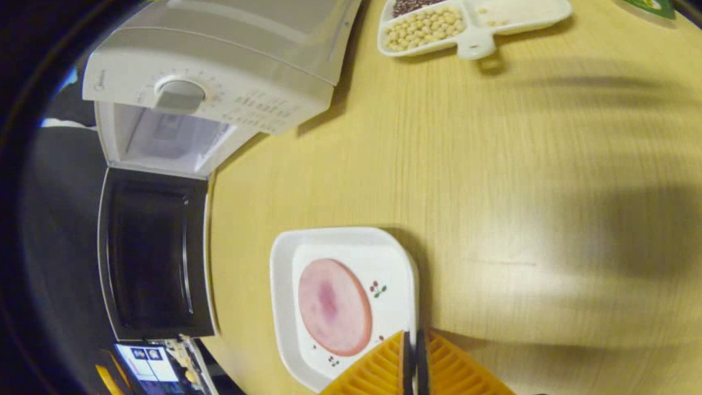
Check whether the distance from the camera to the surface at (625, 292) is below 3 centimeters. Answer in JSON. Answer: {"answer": false}
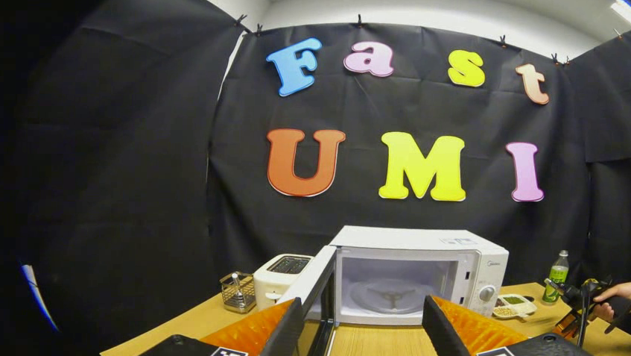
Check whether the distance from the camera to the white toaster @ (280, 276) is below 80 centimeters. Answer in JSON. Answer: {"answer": true}
